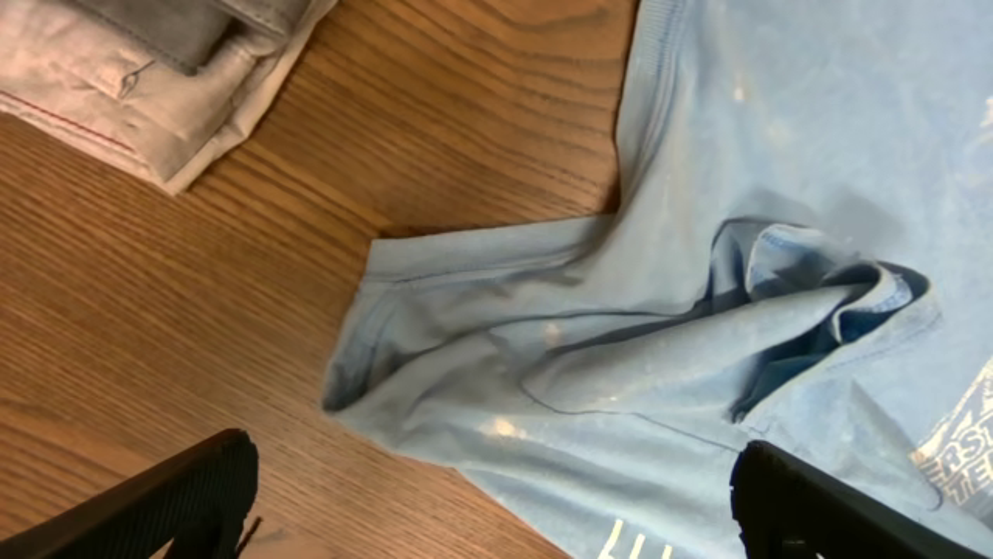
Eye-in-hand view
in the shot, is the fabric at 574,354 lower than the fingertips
No.
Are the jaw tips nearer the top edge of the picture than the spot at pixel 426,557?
Yes.
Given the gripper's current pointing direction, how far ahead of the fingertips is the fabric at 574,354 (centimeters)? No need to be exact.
About 11 centimeters along the axis.
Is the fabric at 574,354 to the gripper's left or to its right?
Right!
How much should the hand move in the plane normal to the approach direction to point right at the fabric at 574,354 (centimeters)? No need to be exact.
Move 3 centimeters right and 5 centimeters down.
